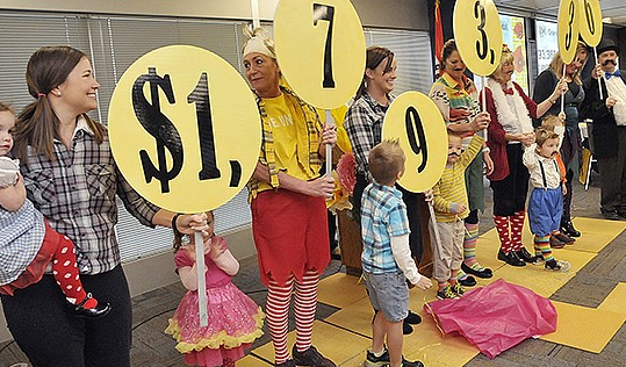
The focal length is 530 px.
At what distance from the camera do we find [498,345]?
2425mm

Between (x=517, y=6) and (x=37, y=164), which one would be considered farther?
(x=517, y=6)

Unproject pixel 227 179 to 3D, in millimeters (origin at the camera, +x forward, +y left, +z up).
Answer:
(1707, 273, 13)

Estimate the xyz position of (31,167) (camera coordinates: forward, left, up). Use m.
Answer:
(1.42, 0.74, 0.04)

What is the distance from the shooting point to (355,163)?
2.66 meters

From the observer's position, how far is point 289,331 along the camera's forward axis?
289 cm

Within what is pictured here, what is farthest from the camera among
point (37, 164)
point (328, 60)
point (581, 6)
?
point (581, 6)

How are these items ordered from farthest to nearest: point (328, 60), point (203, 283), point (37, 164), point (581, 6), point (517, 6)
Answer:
point (517, 6) > point (581, 6) > point (328, 60) > point (203, 283) > point (37, 164)

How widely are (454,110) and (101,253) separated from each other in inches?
83.8

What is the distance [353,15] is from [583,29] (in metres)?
2.11

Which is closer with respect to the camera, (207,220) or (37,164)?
(37,164)

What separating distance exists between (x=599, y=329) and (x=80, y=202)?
2.41m

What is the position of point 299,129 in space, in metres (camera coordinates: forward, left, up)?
(2.15, 0.06, 0.22)

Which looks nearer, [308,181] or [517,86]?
[308,181]

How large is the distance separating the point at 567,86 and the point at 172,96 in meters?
2.99

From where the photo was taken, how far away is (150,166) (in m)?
1.53

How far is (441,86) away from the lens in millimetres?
3014

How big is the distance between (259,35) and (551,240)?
2.93m

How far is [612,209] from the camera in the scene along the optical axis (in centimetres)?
466

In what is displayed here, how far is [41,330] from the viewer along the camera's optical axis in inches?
54.9

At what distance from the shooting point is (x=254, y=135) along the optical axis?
1781 mm

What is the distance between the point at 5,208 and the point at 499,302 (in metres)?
2.17

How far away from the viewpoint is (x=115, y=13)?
139 inches
